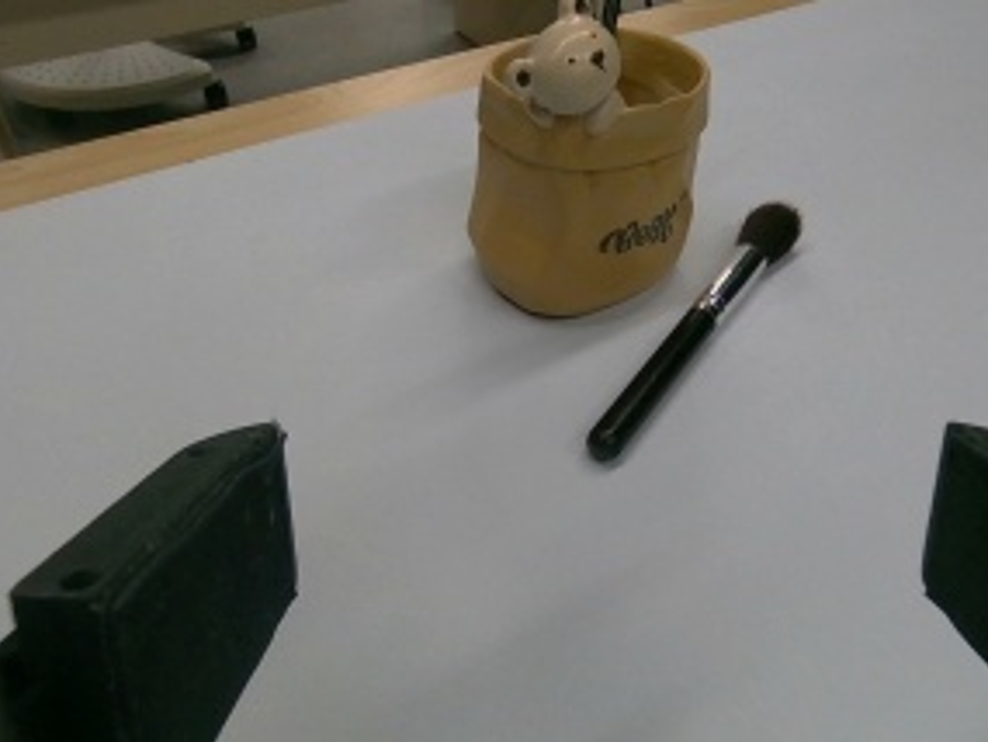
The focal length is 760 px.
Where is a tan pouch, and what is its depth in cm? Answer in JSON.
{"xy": [584, 182], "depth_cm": 24.0}
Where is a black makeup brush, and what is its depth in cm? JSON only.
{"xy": [681, 338], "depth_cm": 25.9}
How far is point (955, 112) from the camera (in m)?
0.405
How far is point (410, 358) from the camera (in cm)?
26.5
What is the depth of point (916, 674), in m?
0.187
